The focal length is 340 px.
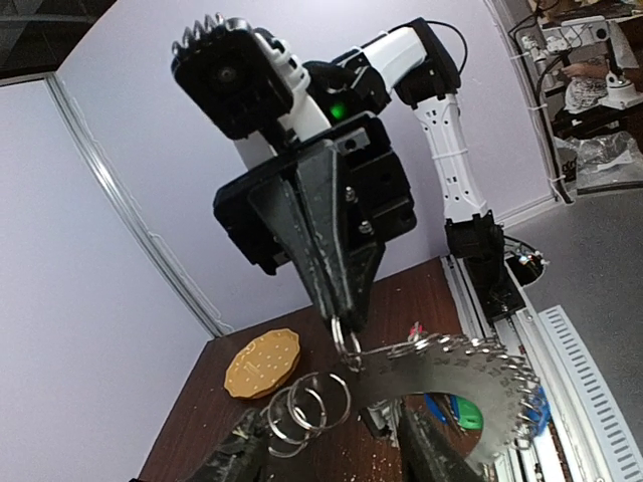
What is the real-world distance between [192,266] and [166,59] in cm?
55.9

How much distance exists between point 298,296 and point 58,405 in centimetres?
65.2

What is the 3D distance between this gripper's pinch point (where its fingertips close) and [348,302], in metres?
0.041

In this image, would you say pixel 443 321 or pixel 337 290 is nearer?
pixel 337 290

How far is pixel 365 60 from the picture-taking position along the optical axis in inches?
10.97

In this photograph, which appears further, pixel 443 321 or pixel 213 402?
pixel 213 402

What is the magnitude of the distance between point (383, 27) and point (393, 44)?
29.2 cm

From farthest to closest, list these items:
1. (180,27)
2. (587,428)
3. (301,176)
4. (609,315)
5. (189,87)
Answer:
(180,27)
(609,315)
(587,428)
(301,176)
(189,87)

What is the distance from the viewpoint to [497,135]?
24.99 inches

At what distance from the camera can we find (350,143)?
0.166m

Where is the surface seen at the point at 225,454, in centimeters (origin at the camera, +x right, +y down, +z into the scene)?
(-2.5, 4.7, 6.6)

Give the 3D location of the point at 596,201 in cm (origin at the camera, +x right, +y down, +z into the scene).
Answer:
(56.7, -10.7, 56.7)

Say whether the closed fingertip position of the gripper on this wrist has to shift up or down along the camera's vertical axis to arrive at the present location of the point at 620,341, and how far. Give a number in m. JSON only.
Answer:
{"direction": "down", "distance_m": 0.067}

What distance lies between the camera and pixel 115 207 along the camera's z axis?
81.3cm

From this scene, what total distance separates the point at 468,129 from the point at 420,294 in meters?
0.361

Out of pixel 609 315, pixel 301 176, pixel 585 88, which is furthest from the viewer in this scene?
pixel 585 88

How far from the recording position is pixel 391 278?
757mm

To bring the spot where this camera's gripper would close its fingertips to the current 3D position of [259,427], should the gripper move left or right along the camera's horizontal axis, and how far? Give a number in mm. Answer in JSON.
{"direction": "left", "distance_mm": 20}

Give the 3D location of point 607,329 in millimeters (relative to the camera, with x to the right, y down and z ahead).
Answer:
(378, 108, 349)

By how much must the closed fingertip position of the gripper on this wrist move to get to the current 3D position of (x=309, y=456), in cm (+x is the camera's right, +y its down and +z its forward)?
(-3.3, 25.6, 35.0)

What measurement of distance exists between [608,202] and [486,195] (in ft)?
0.924

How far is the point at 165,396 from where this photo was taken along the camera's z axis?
28.85 inches

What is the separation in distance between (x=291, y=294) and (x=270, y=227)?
777 millimetres

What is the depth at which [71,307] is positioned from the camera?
595 mm

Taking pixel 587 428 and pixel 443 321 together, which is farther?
pixel 443 321

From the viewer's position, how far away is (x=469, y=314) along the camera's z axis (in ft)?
1.755

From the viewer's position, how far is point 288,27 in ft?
1.913
